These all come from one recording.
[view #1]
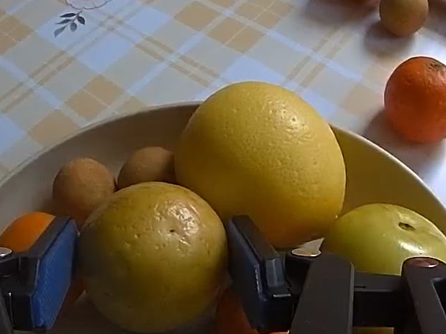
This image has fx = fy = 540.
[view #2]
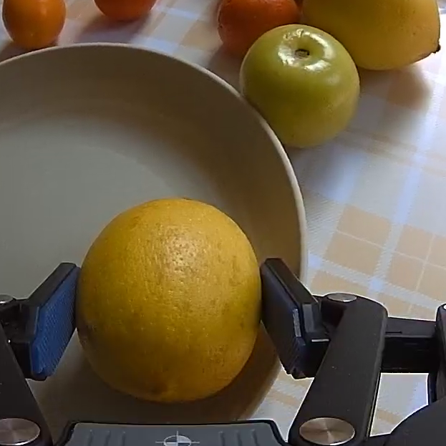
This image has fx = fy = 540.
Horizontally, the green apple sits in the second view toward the right.
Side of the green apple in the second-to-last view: right.
